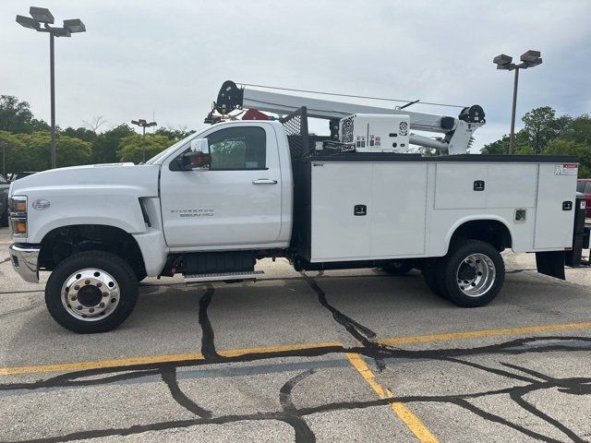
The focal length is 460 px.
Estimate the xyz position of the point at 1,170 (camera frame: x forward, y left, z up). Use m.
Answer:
(53.75, 34.04, 5.93)

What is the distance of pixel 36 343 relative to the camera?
4.57 m

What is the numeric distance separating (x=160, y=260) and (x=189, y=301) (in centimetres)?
124

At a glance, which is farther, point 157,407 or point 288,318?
point 288,318

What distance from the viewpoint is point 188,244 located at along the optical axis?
5148 mm

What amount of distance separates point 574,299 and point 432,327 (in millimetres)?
2628

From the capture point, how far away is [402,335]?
489cm

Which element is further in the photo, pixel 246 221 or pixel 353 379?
pixel 246 221

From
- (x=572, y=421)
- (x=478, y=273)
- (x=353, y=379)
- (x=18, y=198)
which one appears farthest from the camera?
(x=478, y=273)

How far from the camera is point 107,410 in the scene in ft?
10.9

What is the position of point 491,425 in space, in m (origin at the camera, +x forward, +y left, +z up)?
(3.12, -1.32, -1.37)

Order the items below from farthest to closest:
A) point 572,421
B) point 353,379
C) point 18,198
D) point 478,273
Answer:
point 478,273
point 18,198
point 353,379
point 572,421

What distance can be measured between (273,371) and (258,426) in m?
0.88

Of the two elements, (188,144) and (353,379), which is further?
(188,144)

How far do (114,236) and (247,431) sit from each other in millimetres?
3065

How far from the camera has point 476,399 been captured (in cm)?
348

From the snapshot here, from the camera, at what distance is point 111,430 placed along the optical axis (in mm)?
3051

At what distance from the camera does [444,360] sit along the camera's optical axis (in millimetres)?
4230

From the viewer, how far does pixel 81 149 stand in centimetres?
5341

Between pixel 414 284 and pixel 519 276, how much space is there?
2.11 meters

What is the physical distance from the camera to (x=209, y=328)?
507cm

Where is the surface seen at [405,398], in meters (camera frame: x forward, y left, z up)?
(3.50, -0.83, -1.33)

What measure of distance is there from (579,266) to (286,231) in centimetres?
404
